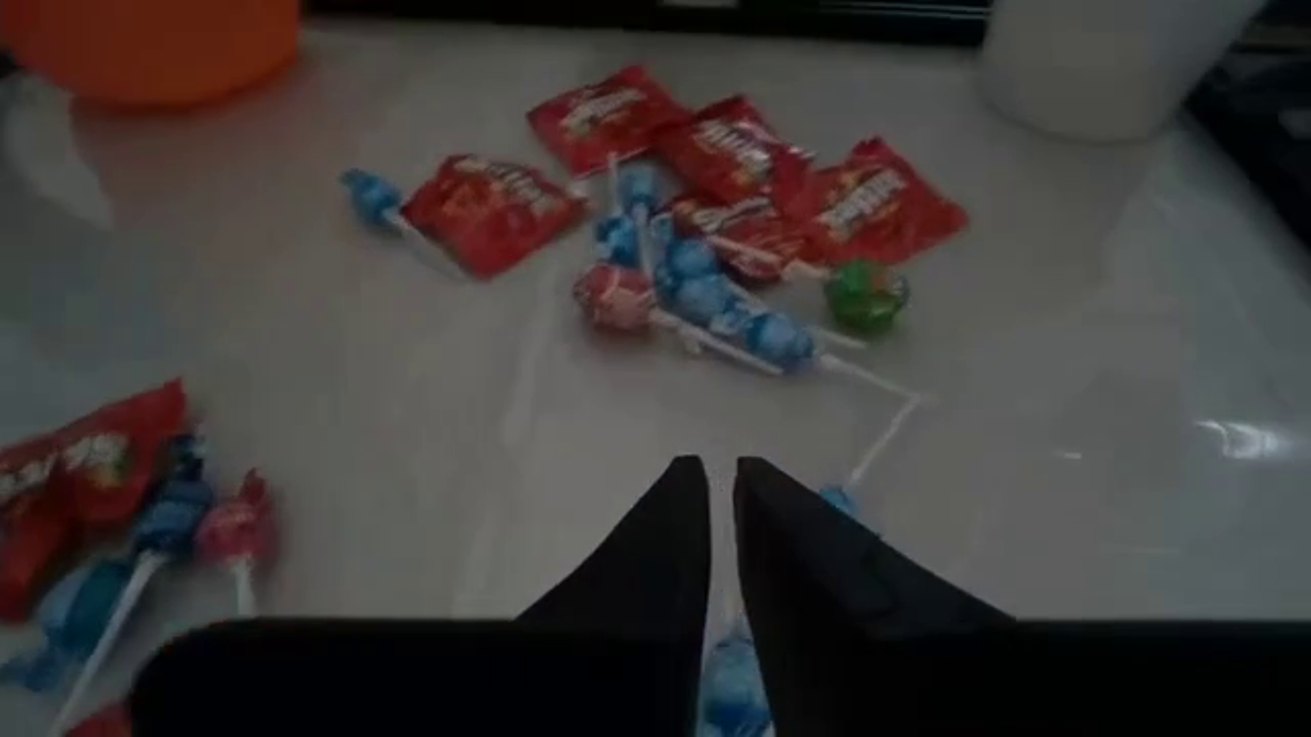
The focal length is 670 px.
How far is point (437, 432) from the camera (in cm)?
24.2
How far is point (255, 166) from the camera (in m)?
0.35
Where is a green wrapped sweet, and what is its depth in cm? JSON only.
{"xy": [865, 293], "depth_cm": 26.5}
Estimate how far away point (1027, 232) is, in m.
0.32
